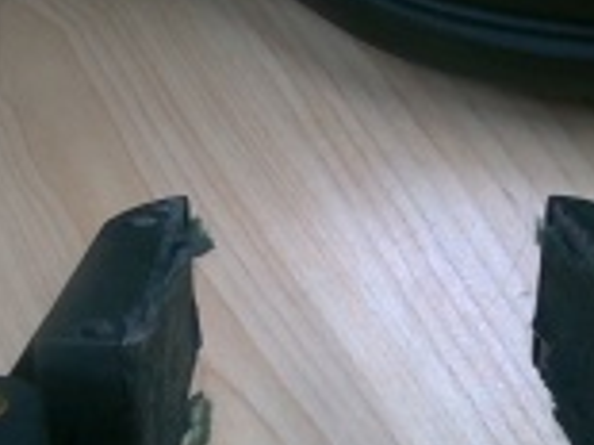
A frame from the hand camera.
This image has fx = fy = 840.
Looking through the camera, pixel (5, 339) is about 7.6 in away.
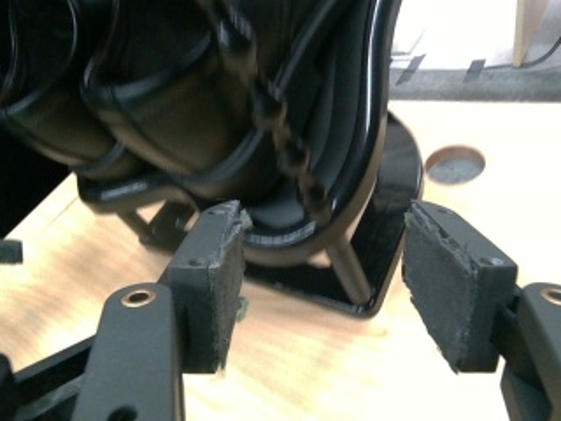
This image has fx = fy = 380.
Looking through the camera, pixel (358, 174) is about 7.9 in away.
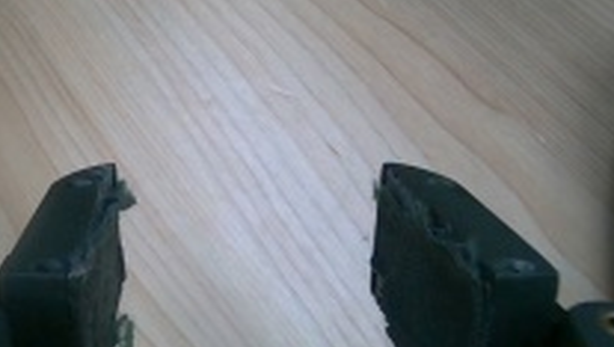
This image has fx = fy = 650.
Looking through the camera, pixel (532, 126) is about 8.0 in away.
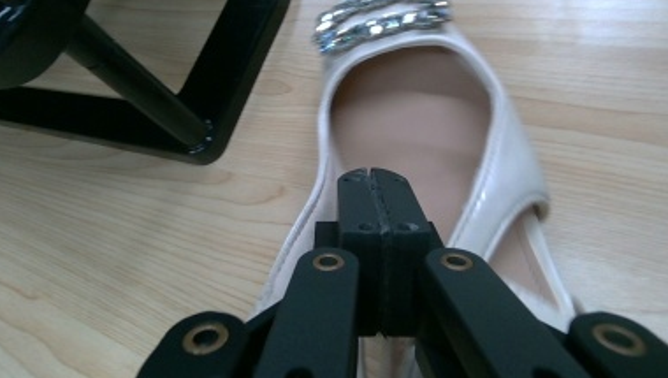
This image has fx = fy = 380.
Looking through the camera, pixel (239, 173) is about 8.0 in away.
